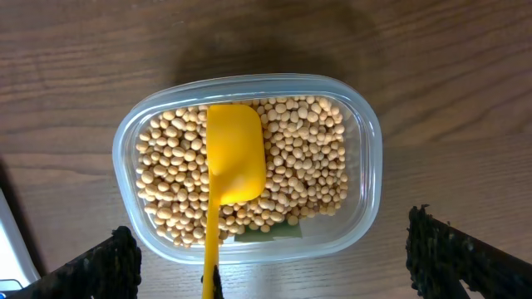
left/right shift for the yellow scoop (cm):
left by 1.6
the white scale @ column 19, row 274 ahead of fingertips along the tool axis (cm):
10.8
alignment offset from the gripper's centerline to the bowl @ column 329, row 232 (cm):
right by 4.5, down by 5.8
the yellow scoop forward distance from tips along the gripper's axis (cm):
6.9
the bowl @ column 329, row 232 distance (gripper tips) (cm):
10.3
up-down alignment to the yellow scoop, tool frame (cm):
up by 0.7
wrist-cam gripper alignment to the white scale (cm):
left by 23.2, down by 14.3
